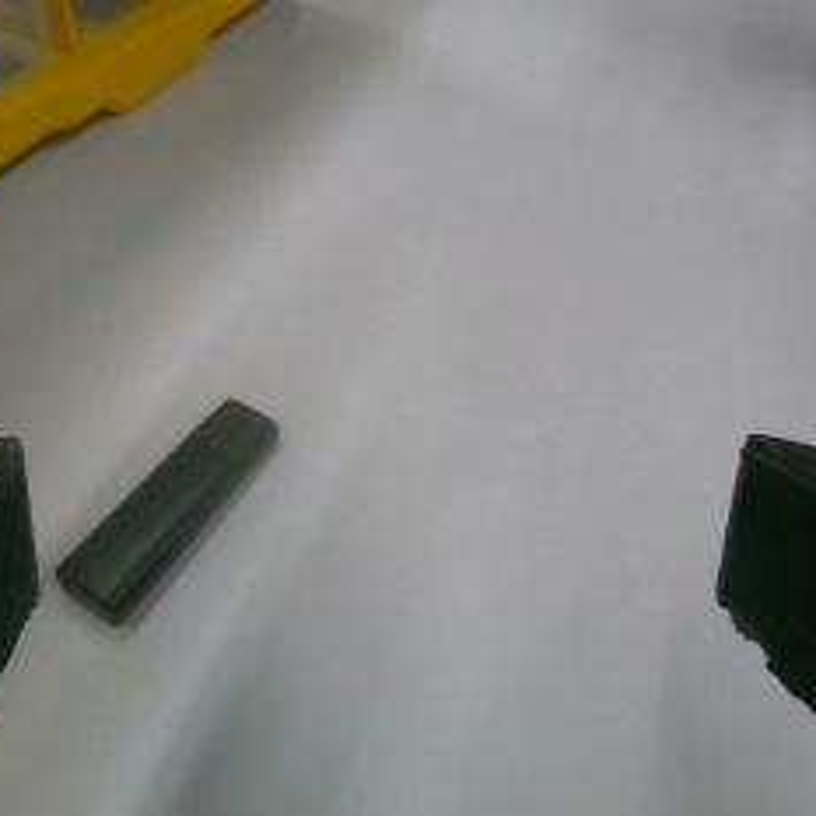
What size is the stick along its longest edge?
roughly 6.2 centimeters
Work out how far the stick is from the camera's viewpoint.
roughly 17.2 centimeters
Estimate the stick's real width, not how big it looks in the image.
roughly 1.8 centimeters
